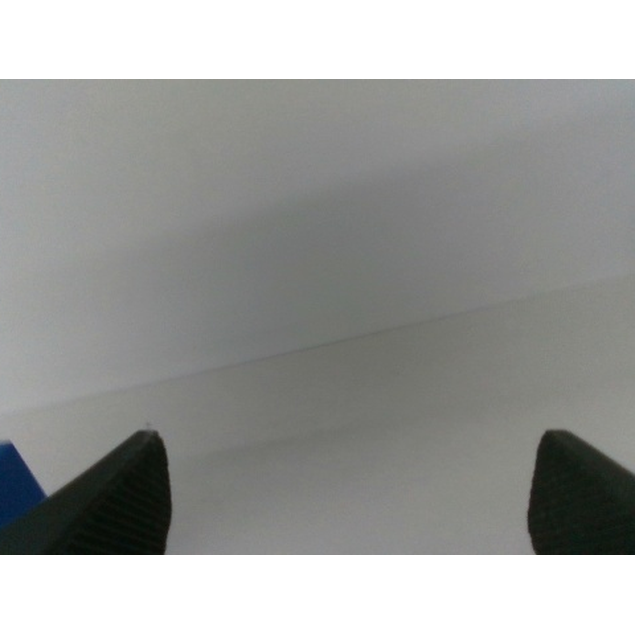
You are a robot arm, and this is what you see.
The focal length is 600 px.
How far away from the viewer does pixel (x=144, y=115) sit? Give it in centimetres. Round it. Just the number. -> 57
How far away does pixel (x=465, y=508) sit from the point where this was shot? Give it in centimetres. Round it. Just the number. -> 41
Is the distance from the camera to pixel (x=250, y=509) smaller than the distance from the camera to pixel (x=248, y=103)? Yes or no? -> Yes.
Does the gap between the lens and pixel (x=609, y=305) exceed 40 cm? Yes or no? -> Yes.
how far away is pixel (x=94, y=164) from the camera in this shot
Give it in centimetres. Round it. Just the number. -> 59
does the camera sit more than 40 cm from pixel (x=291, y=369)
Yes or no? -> Yes.
